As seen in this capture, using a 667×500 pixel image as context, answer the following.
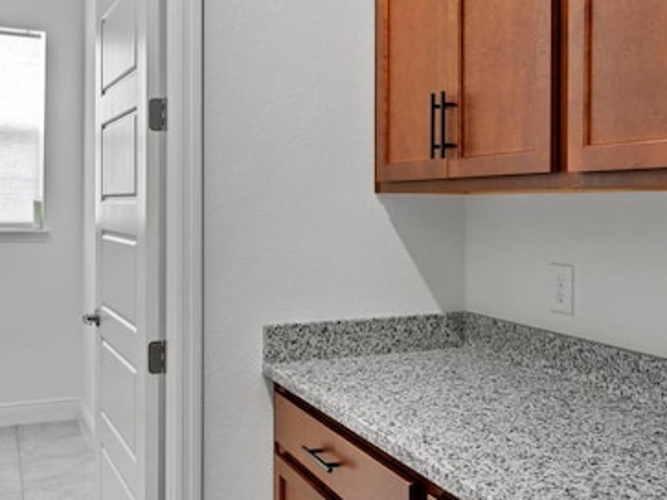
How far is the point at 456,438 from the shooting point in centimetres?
126

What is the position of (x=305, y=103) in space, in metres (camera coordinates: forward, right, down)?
(1.82, -0.07, -0.35)

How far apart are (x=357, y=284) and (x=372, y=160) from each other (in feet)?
1.02

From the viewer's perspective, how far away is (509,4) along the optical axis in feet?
4.59

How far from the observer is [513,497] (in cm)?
102

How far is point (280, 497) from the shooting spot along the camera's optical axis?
180cm

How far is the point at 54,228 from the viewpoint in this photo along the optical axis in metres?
4.26

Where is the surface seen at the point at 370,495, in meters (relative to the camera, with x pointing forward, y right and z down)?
(1.39, 0.07, 0.43)

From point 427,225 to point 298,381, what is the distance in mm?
585

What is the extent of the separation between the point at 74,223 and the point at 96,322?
6.80 feet

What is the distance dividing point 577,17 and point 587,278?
0.62 m

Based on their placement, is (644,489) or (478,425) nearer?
(644,489)

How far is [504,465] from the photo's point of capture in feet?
3.72

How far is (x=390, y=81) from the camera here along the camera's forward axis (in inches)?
72.6

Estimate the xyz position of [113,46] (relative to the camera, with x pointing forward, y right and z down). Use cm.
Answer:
(223, -65, -59)

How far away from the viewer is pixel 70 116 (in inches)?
168

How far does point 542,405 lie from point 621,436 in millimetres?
207

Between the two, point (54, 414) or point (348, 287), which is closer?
point (348, 287)

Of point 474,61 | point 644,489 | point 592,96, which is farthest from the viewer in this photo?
point 474,61

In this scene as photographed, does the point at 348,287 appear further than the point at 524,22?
Yes

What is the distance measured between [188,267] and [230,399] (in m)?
0.33

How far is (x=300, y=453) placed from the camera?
5.53 ft

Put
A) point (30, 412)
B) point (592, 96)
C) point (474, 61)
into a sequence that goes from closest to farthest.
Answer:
point (592, 96)
point (474, 61)
point (30, 412)
